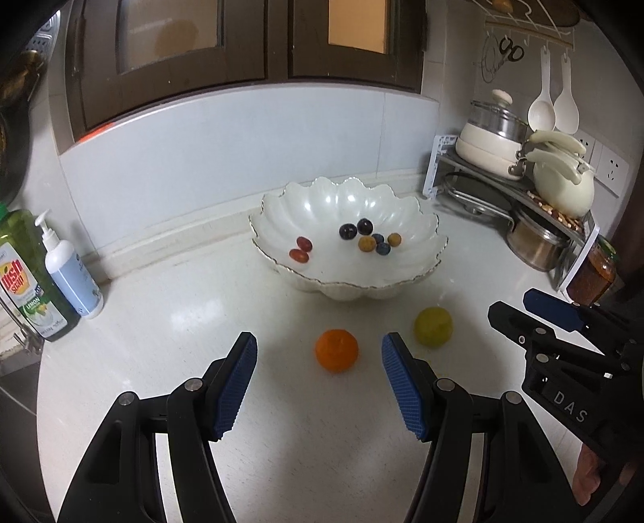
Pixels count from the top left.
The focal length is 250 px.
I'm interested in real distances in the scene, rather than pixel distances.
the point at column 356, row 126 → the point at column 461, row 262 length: 32.2 cm
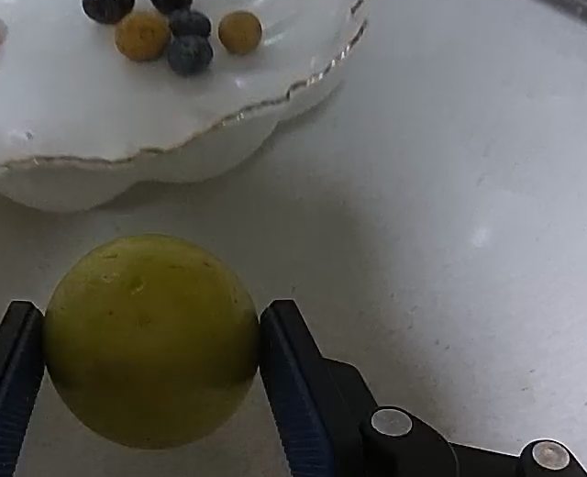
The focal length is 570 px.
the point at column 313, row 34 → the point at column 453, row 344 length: 14.8 cm
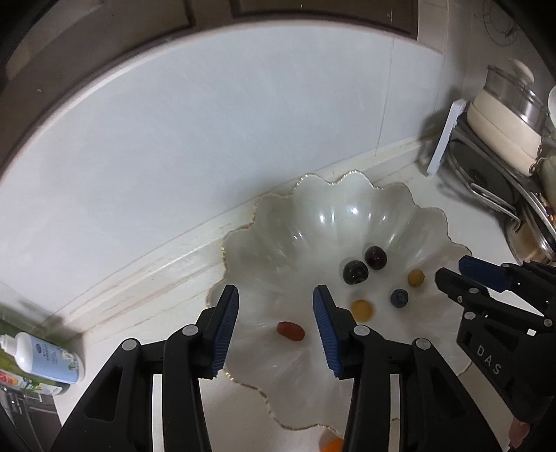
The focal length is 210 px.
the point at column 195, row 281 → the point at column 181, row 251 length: 5.1 cm
